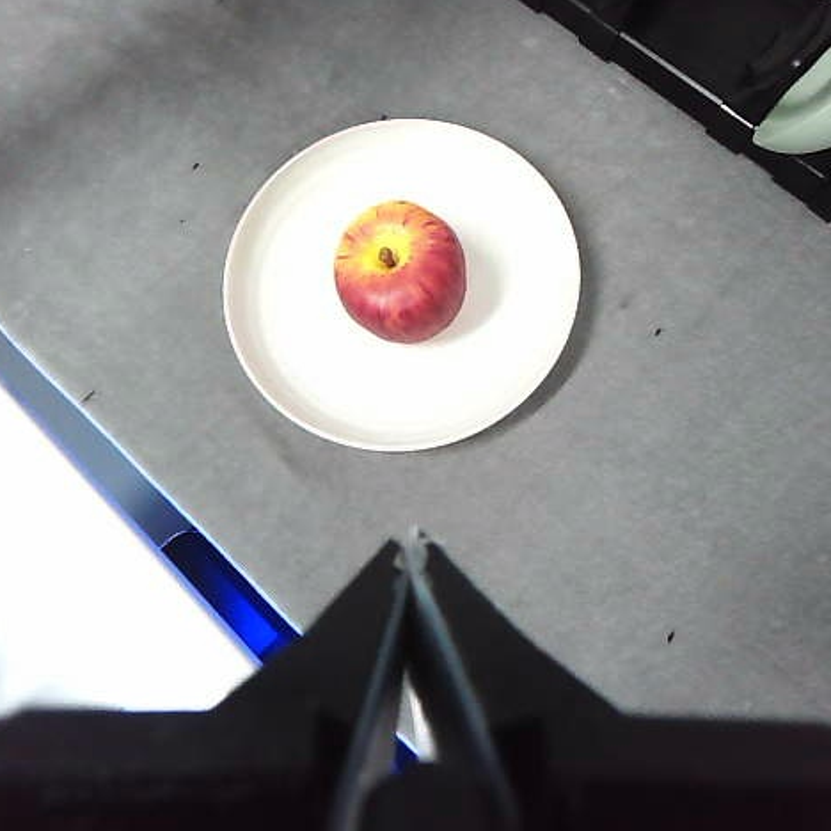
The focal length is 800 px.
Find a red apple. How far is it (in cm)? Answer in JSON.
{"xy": [400, 272], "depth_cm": 40.6}
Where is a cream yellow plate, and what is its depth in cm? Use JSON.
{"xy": [300, 334], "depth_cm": 46.2}
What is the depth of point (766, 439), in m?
0.430
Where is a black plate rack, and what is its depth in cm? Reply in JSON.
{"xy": [689, 52], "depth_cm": 49.1}
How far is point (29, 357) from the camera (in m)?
0.473
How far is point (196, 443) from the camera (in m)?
0.453
